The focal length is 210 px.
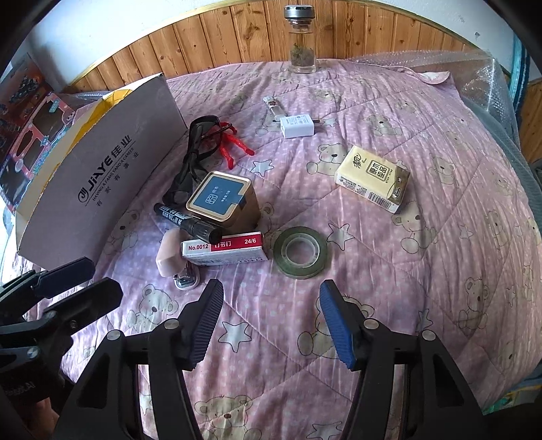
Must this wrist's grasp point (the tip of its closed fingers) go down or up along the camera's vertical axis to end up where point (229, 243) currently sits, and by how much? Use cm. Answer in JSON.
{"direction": "up", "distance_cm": 2.6}

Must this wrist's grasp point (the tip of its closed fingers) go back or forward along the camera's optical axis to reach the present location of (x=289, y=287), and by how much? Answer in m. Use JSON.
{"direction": "forward", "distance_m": 0.045}

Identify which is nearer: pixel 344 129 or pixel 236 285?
pixel 236 285

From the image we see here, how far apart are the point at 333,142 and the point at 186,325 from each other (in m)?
0.264

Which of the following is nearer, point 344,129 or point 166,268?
point 166,268

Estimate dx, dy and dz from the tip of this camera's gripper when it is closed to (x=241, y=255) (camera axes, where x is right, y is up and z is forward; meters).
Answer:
(-0.025, 0.016, 0.039)

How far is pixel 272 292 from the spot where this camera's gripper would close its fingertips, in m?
0.049

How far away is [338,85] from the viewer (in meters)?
0.344

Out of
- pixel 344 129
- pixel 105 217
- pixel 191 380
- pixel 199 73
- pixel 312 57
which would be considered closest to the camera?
pixel 191 380

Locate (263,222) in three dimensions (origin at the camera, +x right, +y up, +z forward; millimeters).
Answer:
(-8, 7, 209)

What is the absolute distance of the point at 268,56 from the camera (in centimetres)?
46.3

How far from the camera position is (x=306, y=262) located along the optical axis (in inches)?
7.19

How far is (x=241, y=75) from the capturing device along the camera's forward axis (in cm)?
41.7

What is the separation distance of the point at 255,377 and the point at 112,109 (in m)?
0.320

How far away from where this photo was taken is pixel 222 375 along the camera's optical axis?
5.62 inches

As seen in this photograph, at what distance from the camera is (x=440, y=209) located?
0.189m

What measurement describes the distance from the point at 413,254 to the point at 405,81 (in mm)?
523

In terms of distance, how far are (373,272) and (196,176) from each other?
0.217 meters

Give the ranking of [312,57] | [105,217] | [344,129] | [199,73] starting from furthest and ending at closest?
[199,73] → [312,57] → [344,129] → [105,217]

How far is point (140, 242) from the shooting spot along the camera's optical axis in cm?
21.5

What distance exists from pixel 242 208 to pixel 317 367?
0.485 feet

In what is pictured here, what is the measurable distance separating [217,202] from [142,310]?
5.53 inches

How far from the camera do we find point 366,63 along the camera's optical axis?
423 millimetres

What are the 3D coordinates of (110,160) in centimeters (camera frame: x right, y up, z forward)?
(-19.7, 8.5, 19.0)

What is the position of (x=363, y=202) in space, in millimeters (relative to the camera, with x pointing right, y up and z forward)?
(99, 29, 206)

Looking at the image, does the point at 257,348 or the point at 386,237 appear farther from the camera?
the point at 386,237

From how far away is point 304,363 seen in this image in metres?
0.143
